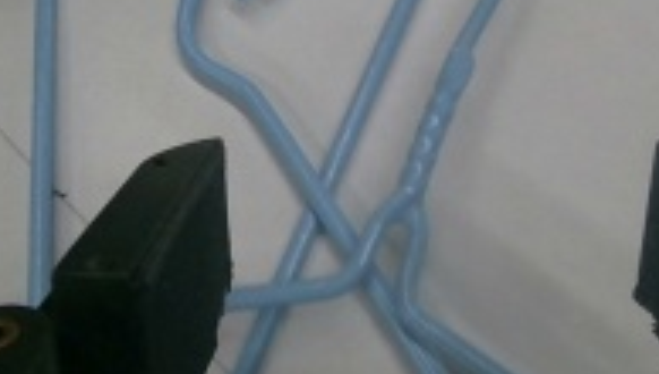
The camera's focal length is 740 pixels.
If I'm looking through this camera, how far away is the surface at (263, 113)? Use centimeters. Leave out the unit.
16.2

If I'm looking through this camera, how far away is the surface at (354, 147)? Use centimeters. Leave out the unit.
16.1

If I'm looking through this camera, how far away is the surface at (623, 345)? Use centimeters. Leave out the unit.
14.2

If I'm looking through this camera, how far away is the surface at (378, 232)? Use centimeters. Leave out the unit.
15.4

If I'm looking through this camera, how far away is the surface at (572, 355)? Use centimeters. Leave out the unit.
14.3

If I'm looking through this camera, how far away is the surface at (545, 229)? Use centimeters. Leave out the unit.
15.0

